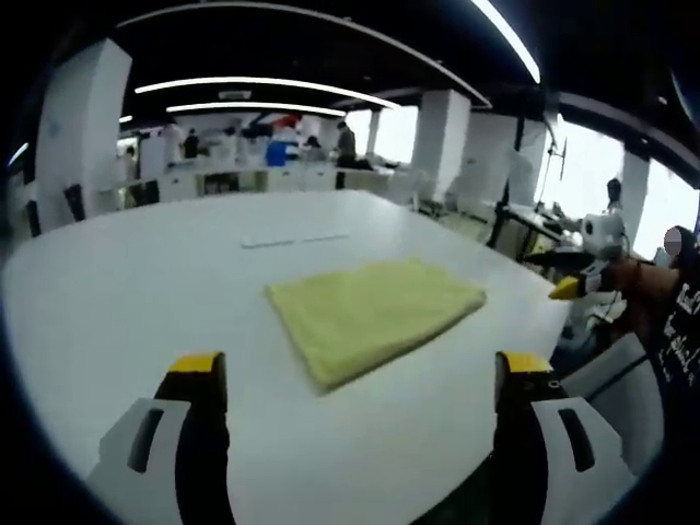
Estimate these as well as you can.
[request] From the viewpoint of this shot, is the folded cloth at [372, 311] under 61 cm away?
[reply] Yes
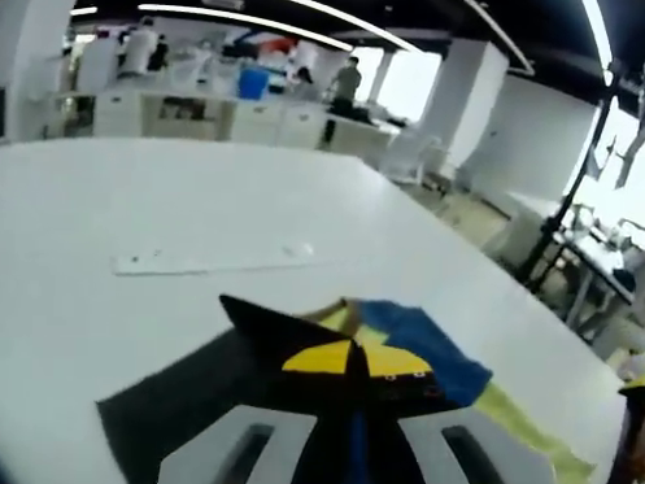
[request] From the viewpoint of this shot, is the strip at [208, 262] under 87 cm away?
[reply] Yes
